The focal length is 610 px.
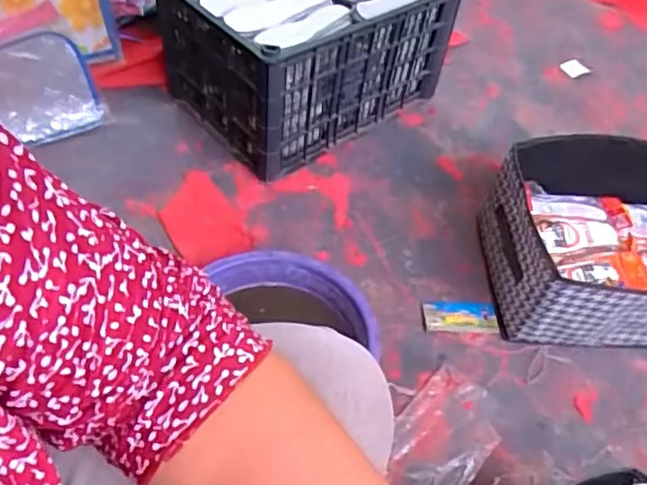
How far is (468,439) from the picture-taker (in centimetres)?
86.7

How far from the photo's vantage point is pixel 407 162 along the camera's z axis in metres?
1.25

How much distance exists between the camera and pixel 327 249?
1.08 m

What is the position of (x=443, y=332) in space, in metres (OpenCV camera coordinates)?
(0.193, 0.144, 0.976)

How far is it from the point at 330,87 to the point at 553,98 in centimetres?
61.4

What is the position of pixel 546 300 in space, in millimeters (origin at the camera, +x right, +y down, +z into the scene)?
(320, 84, 868)

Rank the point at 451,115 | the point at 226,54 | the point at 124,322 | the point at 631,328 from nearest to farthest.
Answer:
the point at 124,322
the point at 631,328
the point at 226,54
the point at 451,115

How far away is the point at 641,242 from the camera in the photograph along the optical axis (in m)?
1.07

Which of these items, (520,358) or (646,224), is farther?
(646,224)

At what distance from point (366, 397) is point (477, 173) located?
907 millimetres

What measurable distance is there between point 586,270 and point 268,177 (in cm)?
60.8

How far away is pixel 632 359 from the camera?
3.220 ft

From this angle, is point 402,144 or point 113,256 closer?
point 113,256

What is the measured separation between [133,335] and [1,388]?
0.06m

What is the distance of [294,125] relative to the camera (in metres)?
1.15

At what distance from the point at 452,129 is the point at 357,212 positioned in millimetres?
359

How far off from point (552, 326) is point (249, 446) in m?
0.73

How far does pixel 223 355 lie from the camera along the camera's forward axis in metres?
0.33

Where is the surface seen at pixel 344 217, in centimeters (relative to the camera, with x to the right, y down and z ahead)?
(3.9, -4.6, 113.6)

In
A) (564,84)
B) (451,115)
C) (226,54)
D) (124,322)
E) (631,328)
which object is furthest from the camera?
(564,84)

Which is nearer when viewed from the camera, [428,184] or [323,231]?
[323,231]

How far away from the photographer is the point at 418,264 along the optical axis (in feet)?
3.55

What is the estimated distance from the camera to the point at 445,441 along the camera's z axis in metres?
0.87
